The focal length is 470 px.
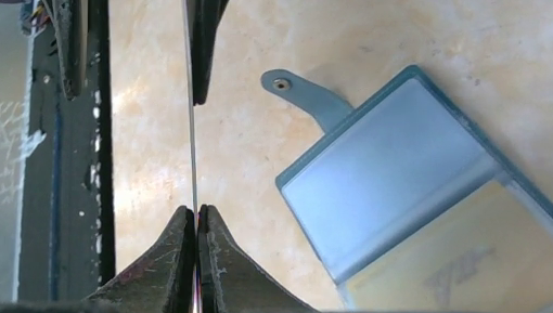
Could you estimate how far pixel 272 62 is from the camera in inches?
12.61

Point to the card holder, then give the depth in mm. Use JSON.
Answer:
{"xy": [445, 214], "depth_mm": 225}

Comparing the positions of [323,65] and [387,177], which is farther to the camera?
[323,65]

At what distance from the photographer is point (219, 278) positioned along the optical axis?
0.09 metres

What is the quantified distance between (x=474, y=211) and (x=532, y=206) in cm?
2.2

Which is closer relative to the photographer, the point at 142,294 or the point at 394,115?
the point at 142,294

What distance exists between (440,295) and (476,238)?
0.03 meters

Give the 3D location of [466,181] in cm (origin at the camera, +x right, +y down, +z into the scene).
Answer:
(8.5, 1.1, 22.7)

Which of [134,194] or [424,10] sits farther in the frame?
[134,194]

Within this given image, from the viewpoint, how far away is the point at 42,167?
1.434 feet

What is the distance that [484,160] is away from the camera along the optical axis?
8.94 inches

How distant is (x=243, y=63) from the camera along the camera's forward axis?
0.34 meters

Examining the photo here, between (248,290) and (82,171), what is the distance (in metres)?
0.37

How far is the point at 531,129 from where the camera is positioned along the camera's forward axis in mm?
229

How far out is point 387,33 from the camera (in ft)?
0.92

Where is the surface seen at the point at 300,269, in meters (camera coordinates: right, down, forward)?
(0.013, 0.064, 0.272)

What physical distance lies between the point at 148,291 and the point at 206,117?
26.9 centimetres

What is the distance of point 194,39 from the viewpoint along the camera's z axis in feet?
0.46
